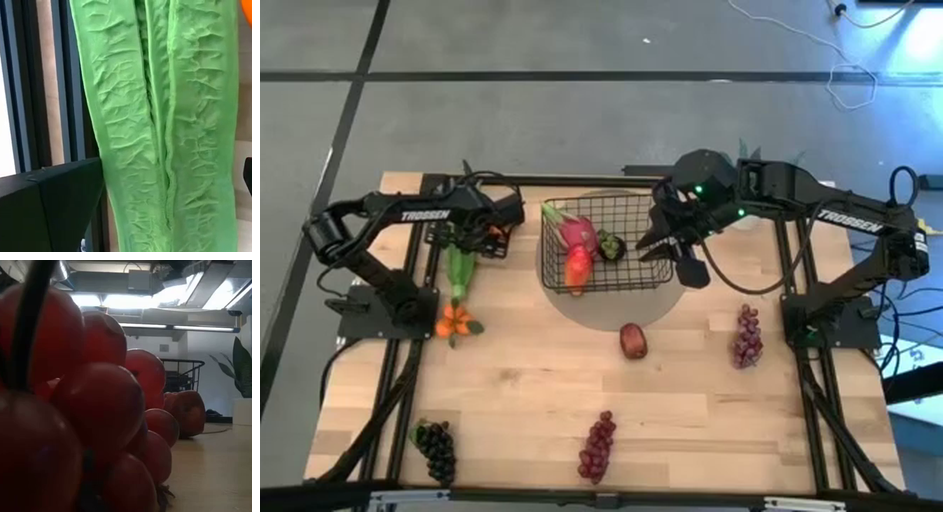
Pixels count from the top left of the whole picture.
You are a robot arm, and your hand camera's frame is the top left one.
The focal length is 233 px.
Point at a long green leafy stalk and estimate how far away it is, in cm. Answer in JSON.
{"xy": [164, 122], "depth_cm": 9.5}
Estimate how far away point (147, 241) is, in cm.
10.5
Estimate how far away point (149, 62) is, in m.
0.090
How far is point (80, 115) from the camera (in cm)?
15.9
